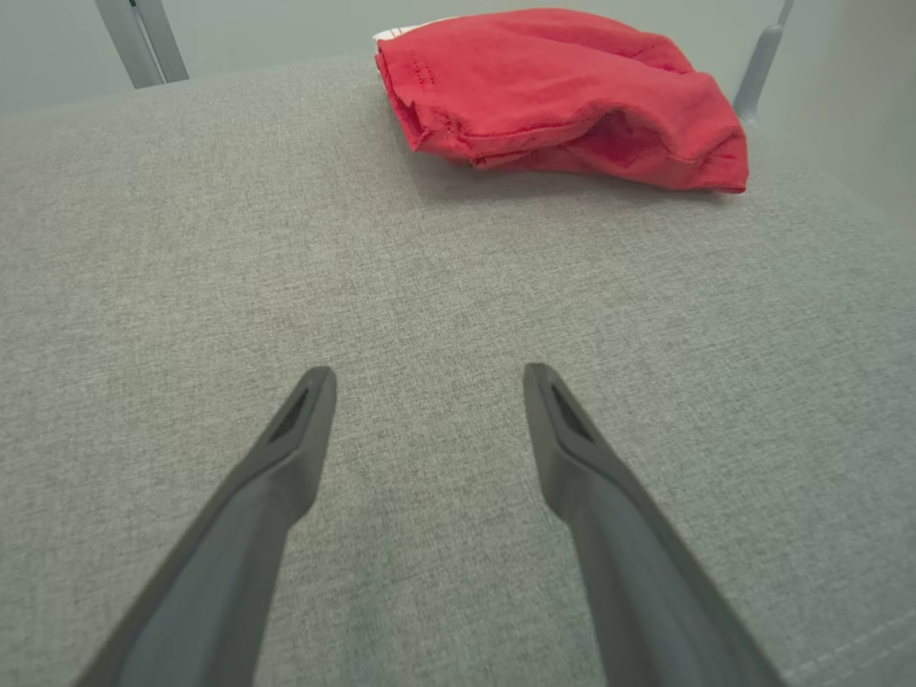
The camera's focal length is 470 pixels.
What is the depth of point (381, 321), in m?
0.174
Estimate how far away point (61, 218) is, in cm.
22.0
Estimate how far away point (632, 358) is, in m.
0.163
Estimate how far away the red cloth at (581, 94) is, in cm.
21.3
